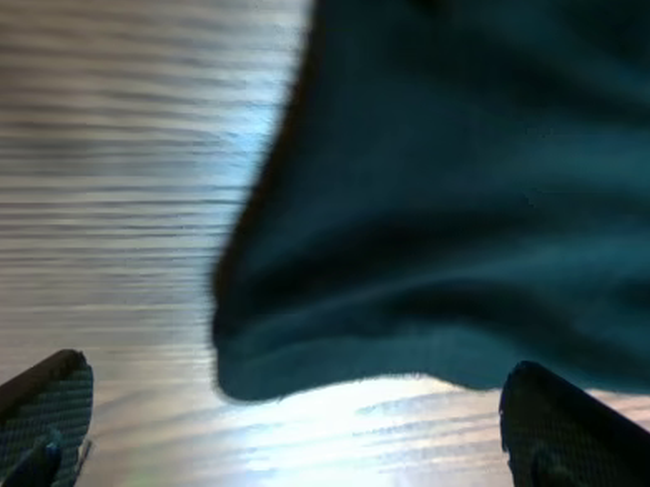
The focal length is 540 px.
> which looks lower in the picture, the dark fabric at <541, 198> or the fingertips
The fingertips.
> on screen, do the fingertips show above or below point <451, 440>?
Above.
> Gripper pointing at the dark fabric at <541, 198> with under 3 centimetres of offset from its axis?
No.
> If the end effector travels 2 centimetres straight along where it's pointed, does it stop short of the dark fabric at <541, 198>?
Yes.
